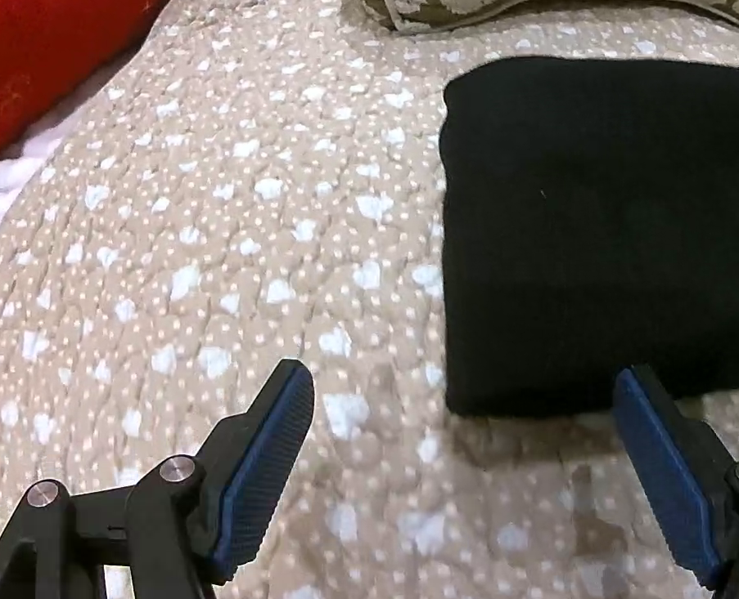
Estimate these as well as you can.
the beige quilt at (223, 220)-the black pants at (656, 236) closer to camera: The black pants
depth to the surface at (628, 388): 10.0 cm
further back: the surface at (159, 229) or the surface at (195, 68): The surface at (195, 68)
lens-to-surface at (328, 64) distance: 33.0 cm
the surface at (637, 405) distance from viewpoint: 9.4 cm
the surface at (530, 90) distance to camera: 18.2 cm
the surface at (681, 87) distance from lens: 16.4 cm
